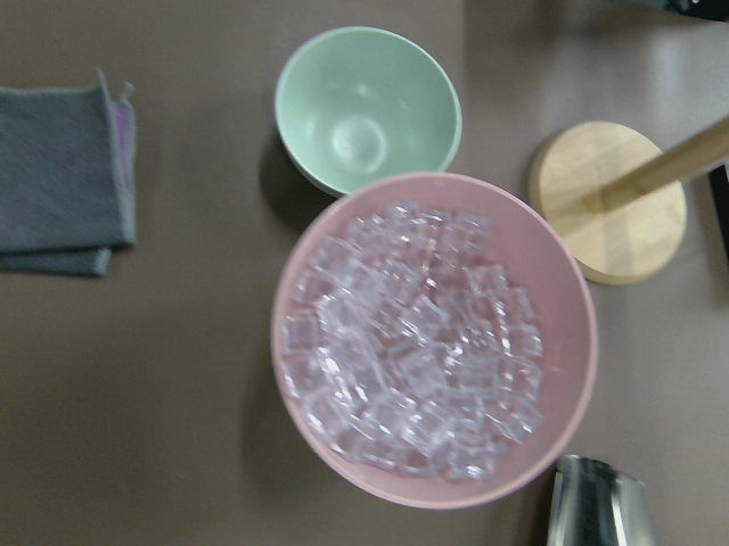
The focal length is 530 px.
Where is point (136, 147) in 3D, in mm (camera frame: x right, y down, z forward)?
(-171, -93, 392)

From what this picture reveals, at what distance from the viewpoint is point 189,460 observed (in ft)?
1.145

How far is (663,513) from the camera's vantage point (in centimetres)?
40.3

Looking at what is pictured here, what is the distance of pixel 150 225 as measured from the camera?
374 mm

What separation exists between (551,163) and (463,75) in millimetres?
111

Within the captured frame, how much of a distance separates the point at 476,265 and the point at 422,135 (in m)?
0.132

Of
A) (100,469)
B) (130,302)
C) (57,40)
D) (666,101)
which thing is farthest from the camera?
(666,101)

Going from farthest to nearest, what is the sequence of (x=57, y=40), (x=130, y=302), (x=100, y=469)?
(x=57, y=40) > (x=130, y=302) > (x=100, y=469)

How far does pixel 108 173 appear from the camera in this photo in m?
0.375

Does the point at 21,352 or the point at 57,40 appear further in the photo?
the point at 57,40

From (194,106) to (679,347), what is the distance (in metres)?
0.443

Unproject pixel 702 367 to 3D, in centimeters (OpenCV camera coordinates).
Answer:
(28.2, 8.1, 44.0)

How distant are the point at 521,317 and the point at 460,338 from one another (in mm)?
45

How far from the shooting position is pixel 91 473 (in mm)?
336

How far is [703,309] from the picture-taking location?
454 mm

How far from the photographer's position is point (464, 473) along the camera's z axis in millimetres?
314

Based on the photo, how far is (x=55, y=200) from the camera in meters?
0.363

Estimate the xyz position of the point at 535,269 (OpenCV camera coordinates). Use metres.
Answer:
(0.114, -0.002, 0.352)

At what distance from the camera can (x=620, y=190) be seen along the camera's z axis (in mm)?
436

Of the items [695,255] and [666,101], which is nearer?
[695,255]

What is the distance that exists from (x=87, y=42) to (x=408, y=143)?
263mm

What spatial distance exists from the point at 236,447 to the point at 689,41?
573 mm
